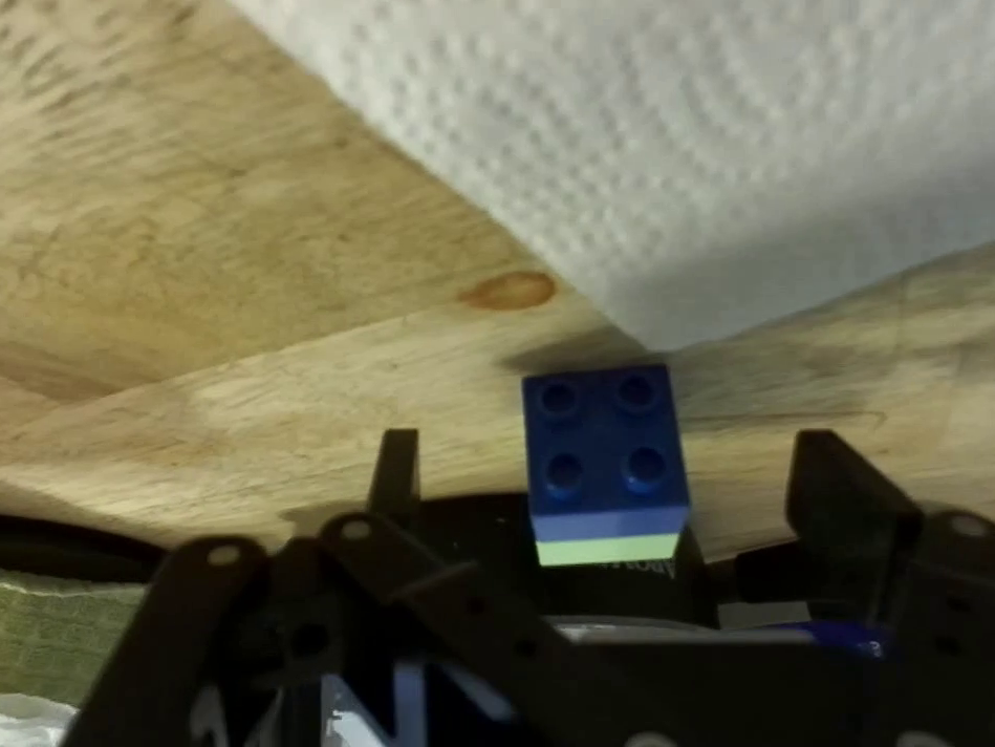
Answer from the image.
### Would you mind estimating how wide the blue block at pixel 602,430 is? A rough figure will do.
Around 3 cm across.

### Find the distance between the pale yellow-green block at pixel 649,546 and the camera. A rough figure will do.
18 cm from the camera.

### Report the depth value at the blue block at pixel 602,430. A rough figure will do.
It's roughly 16 cm from the lens.

